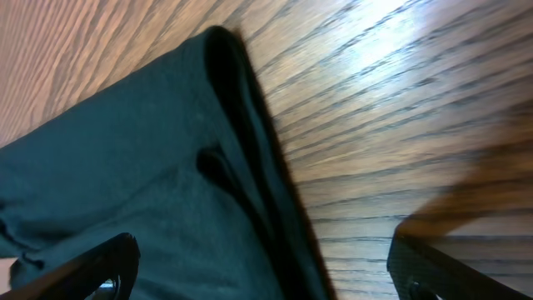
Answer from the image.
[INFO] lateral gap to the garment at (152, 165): 6 cm to the left
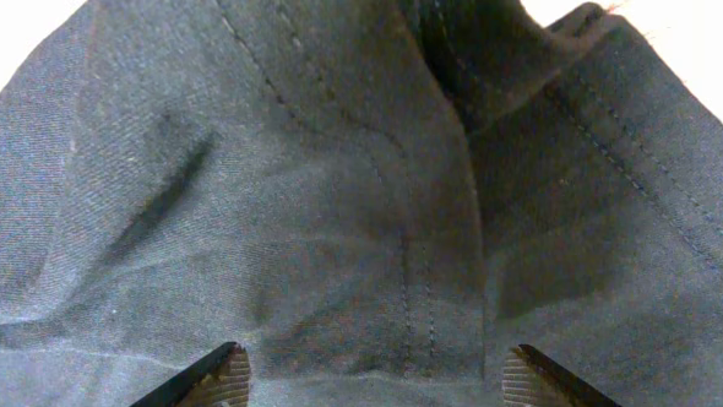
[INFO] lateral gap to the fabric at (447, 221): 2 cm to the right
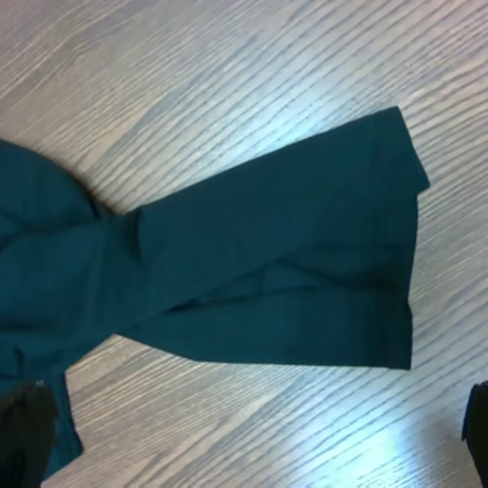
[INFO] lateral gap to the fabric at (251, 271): 1 cm to the left
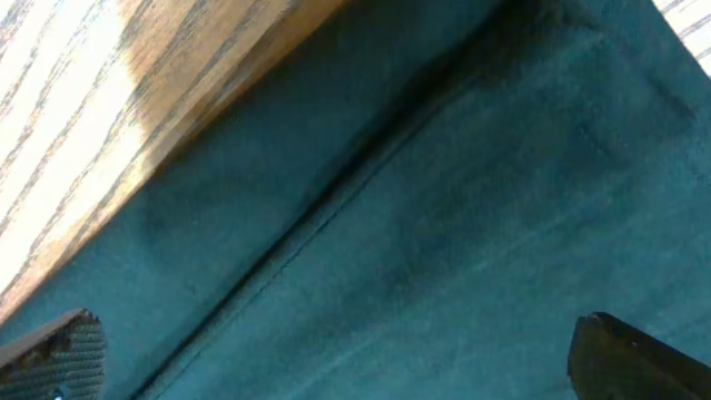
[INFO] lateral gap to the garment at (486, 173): 5 cm to the right
